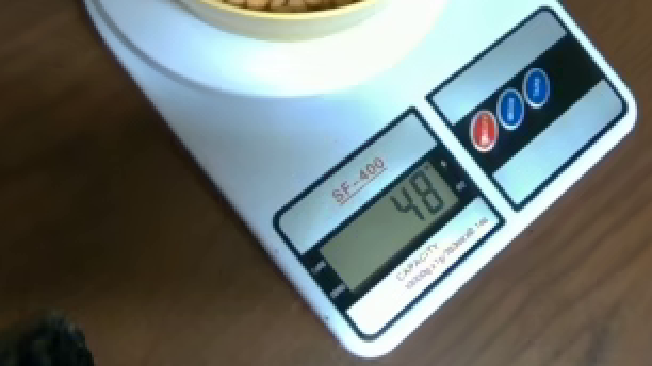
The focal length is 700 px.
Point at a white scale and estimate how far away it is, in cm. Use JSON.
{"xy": [388, 139], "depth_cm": 25.7}
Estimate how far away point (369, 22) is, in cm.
25.2
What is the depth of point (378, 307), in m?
0.240
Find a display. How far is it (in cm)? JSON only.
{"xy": [418, 203], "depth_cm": 25.4}
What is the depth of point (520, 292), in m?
0.267
